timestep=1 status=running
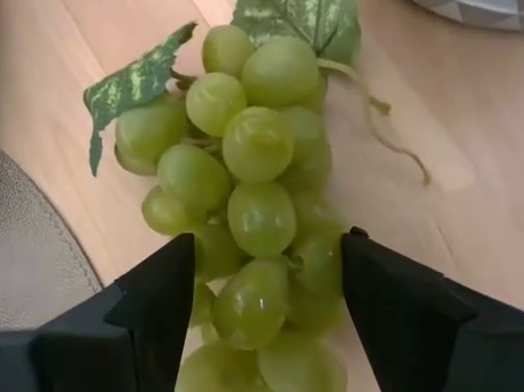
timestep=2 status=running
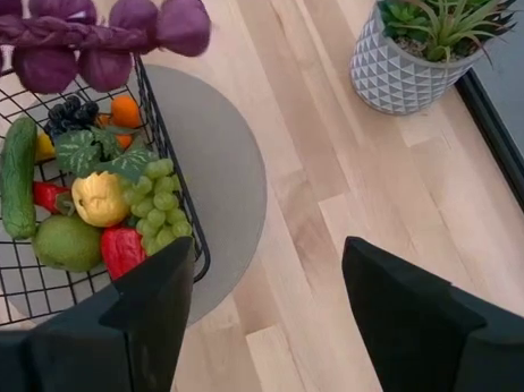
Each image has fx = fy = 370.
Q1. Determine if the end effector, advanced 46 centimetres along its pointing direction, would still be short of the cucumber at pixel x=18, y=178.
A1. Nope.

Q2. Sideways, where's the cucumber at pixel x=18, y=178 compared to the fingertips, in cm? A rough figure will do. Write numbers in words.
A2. Twenty-five centimetres to the left.

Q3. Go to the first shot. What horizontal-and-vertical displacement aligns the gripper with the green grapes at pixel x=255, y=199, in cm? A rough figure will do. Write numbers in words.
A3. One centimetre to the left, two centimetres up.

